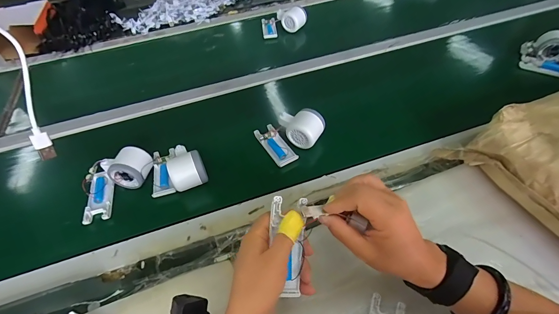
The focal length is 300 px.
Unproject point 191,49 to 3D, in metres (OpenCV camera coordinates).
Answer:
(-0.250, -0.304, 0.834)

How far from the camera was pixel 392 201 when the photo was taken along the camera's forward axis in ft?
0.947

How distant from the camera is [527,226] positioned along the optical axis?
0.416 meters

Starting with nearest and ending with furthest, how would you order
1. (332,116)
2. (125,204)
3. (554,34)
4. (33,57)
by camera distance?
(125,204), (554,34), (33,57), (332,116)

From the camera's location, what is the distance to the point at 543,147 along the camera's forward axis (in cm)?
38.3

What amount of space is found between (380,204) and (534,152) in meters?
0.263

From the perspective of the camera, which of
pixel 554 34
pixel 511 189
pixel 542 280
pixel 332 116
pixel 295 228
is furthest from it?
pixel 332 116

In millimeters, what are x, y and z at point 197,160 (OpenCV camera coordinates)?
(-135, 5, 486)

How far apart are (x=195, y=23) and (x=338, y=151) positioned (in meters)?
0.722

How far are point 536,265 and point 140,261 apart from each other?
1.766ft

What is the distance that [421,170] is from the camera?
0.493 meters

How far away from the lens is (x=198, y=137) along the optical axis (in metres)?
0.869

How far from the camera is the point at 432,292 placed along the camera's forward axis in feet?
0.985

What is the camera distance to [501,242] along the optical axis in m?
0.416

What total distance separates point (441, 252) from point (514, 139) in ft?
0.733

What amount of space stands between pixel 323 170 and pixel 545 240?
2.998 ft

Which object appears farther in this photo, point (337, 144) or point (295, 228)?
point (337, 144)

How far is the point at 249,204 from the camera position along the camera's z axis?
1.575ft

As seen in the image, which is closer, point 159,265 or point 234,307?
point 234,307

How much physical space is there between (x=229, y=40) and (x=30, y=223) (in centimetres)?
64.6

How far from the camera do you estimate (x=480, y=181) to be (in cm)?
47.1

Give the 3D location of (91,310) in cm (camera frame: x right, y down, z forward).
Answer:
(-24.5, 20.1, 38.5)

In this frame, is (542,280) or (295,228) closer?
(295,228)
